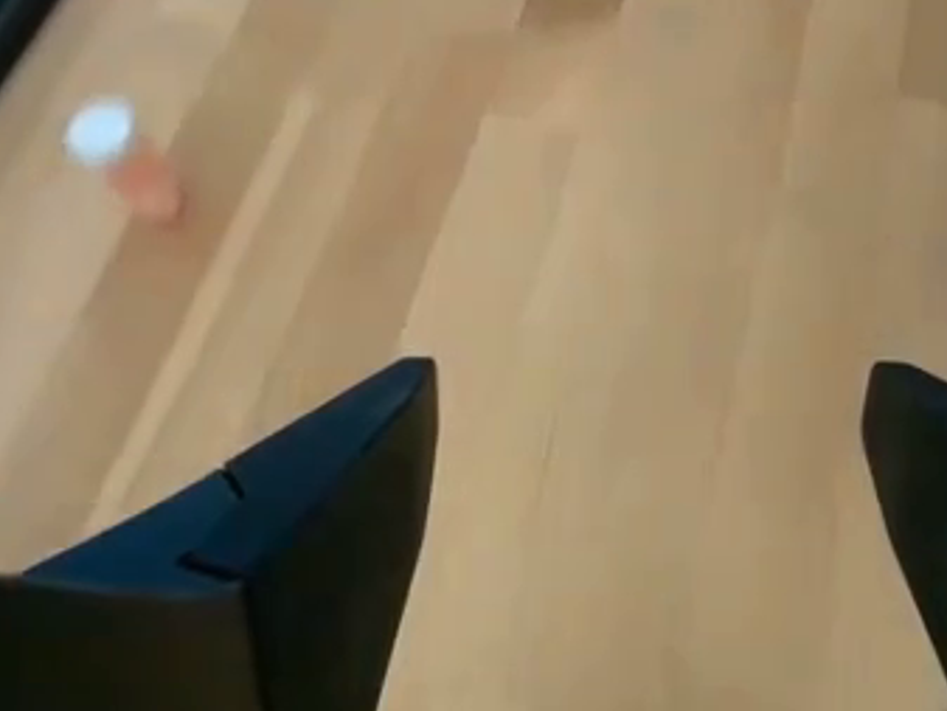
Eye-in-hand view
Query: How far does the arm still need to advance before the fingertips are even with the pink-bodied bottle @ 125,164 in millimeters?
Result: roughly 266 millimetres
Query: right of the claw: the pink-bodied bottle @ 125,164?
Result: no
